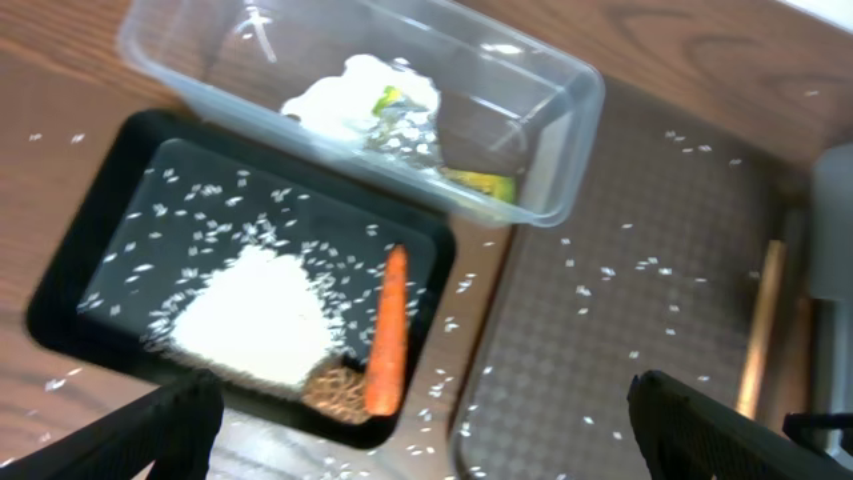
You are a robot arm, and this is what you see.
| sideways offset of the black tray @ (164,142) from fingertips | left by 8.6 inches |
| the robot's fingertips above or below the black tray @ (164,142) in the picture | below |
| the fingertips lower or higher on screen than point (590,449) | higher |
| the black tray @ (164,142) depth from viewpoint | 13.9 inches |
